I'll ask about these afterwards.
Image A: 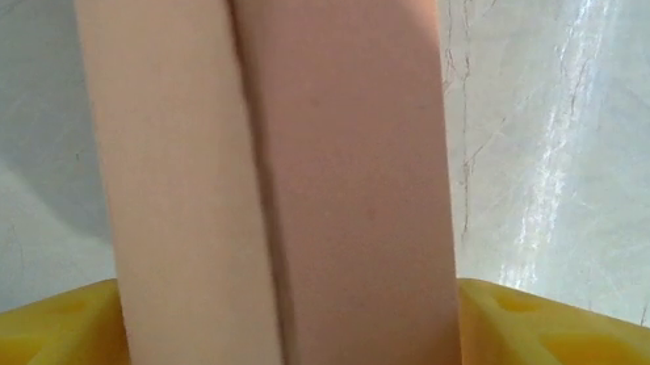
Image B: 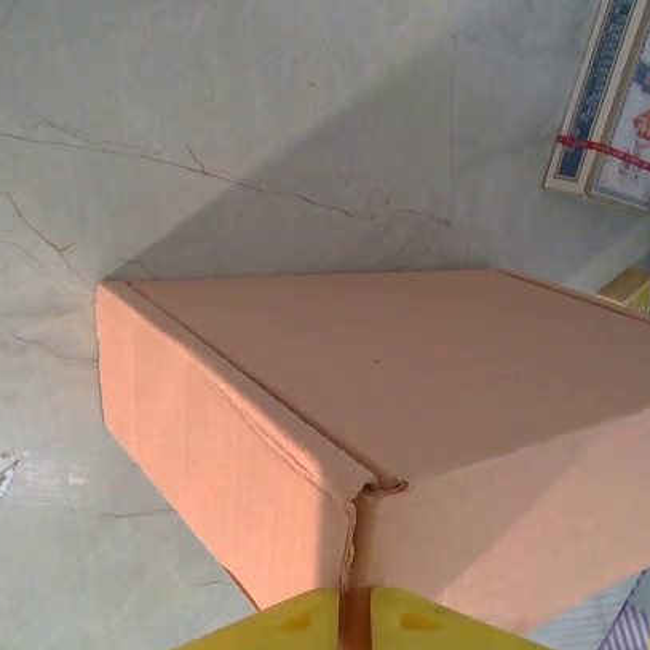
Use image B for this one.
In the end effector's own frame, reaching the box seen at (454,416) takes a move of 1.8 cm right, 1.7 cm up and 3.2 cm forward.
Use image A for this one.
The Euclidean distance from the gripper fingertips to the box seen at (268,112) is 4.8 cm.
